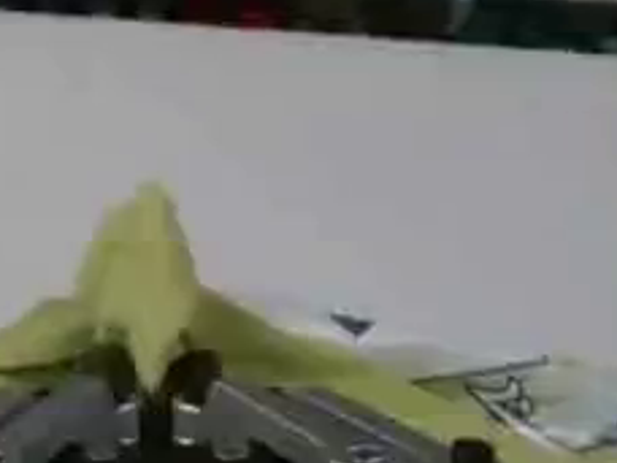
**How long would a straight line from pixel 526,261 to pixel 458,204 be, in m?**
about 0.046 m

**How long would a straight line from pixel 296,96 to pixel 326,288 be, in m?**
about 0.188 m

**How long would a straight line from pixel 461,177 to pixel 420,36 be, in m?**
about 0.691 m

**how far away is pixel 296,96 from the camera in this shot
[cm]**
about 51.7 cm

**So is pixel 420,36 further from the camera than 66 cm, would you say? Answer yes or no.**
yes

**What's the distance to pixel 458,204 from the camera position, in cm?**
about 43.4 cm

